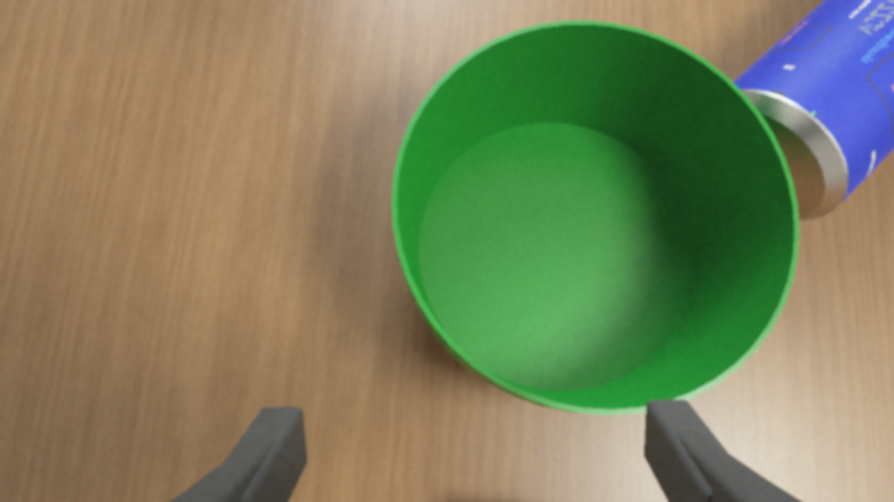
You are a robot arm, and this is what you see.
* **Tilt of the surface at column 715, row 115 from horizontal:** 88 degrees
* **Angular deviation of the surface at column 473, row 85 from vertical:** 3 degrees
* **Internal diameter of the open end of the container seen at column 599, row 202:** 10.7 centimeters
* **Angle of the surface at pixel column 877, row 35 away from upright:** 76 degrees
